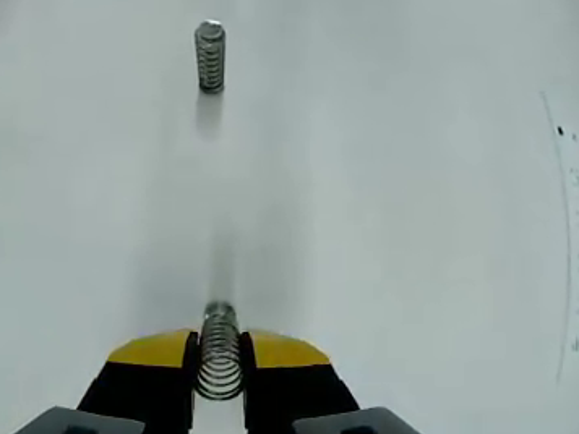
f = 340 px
In camera coordinates, pixel x=133, y=289 has a depth of 6.8 inches.
From where the picture was taken, pixel x=125, y=303 is about 6.8 inches away.
From the camera, pixel x=425, y=46 is more distant than pixel x=409, y=366 by 1.7 inches.
Relative to the camera, pixel x=308, y=337 sits at a depth of 7.5 inches.
From where the picture was taken, pixel x=240, y=261 is about 7.4 inches away.
Measured from the camera, pixel x=67, y=178 is 6.8 inches away.
